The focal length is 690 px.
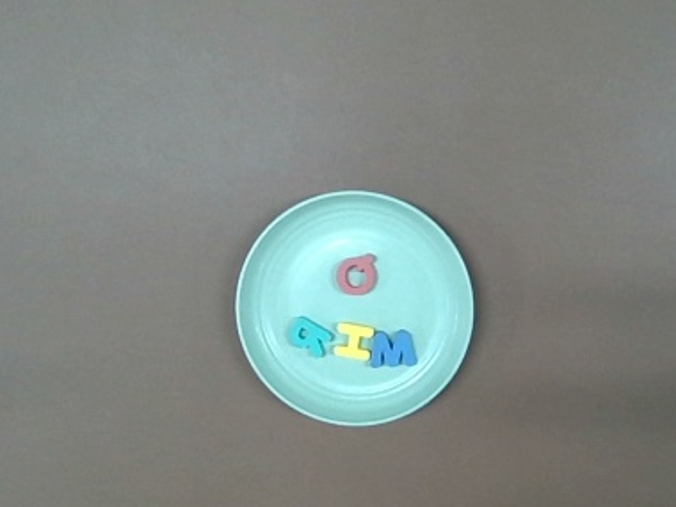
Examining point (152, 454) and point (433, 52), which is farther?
point (152, 454)

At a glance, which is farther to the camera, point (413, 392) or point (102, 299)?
point (102, 299)

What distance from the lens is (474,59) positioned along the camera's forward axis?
57.5 centimetres

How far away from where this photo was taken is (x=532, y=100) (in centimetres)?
57.1

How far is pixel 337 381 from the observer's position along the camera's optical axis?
602 millimetres

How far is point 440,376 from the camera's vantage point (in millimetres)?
576

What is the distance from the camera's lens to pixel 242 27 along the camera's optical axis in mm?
593

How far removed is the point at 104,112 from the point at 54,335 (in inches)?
7.86

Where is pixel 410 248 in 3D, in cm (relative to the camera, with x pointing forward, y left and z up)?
(58.6, -6.2, 0.4)

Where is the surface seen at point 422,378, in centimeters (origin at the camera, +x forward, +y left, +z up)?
(58.5, -7.3, -10.8)

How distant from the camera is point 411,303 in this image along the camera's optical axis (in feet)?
1.938

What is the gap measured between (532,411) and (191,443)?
311 mm

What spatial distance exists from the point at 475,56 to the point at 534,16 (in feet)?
0.182

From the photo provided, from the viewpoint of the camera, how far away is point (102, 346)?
629 mm

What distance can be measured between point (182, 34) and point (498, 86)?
26.3 centimetres

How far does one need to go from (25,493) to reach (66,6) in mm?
433

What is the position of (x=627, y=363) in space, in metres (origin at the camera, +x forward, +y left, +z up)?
(0.578, -0.253, -0.096)

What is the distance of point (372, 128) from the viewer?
1.929 feet

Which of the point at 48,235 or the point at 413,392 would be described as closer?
the point at 413,392

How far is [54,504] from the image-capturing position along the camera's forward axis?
2.124ft

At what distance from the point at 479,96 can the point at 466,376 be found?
9.32 inches
